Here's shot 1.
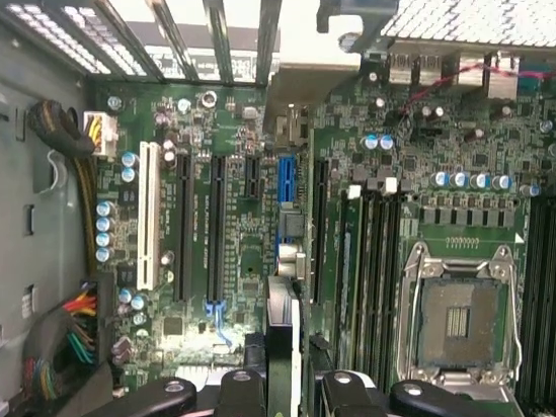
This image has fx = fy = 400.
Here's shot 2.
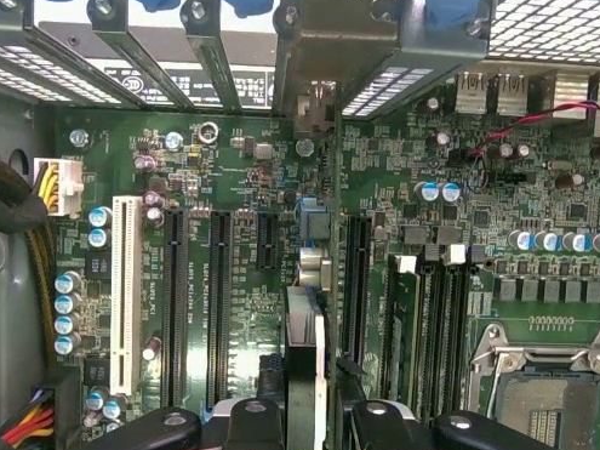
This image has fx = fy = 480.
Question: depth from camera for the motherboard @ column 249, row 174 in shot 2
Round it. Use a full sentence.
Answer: The z-distance from the camera to the motherboard @ column 249, row 174 in shot 2 is 0.21 m.

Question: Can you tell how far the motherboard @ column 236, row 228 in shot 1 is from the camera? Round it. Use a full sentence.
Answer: Measured from the camera, the motherboard @ column 236, row 228 in shot 1 is 0.25 m away.

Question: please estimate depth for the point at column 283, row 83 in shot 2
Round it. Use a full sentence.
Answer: The range from the camera to the point at column 283, row 83 in shot 2 is 0.15 m.

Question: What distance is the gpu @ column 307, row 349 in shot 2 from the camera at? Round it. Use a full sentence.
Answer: Seen from the camera, the gpu @ column 307, row 349 in shot 2 lies at a depth of 0.12 m.

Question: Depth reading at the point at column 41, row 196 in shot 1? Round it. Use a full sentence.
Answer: The point at column 41, row 196 in shot 1 sits 0.19 m from the camera.

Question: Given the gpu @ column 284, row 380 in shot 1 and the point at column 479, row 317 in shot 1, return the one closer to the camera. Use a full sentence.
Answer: Of the gpu @ column 284, row 380 in shot 1 and the point at column 479, row 317 in shot 1, the shallower in depth is the gpu @ column 284, row 380 in shot 1.

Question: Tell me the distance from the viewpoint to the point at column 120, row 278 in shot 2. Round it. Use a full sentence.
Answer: Measured from the camera, the point at column 120, row 278 in shot 2 is 0.20 m away.

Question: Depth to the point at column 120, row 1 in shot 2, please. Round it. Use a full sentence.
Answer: The point at column 120, row 1 in shot 2 appears at a camera distance of 0.10 m.

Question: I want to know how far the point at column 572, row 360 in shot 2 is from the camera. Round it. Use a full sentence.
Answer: Along the camera's viewing axis, the point at column 572, row 360 in shot 2 is 0.23 m out.

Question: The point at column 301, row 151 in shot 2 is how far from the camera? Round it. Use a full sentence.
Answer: Relative to the camera, the point at column 301, row 151 in shot 2 sits at a depth of 0.21 m.

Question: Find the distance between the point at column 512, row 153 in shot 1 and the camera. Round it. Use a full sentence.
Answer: The point at column 512, row 153 in shot 1 appears at a camera distance of 0.26 m.

